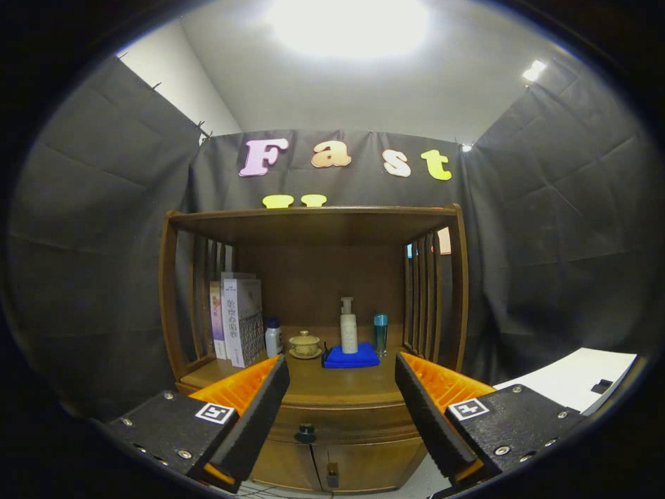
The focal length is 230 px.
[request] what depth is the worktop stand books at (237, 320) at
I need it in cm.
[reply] 45.4
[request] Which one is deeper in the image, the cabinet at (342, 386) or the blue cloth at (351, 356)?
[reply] blue cloth
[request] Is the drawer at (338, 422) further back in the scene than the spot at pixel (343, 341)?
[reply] no
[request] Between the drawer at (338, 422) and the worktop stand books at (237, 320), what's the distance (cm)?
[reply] 31.9
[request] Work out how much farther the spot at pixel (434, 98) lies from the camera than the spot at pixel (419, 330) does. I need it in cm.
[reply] 146.0
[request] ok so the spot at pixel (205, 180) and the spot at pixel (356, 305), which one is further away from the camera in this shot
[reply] spot at pixel (205, 180)
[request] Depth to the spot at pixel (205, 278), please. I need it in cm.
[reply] 49.0
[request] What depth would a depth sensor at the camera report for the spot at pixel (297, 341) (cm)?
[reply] 53.8
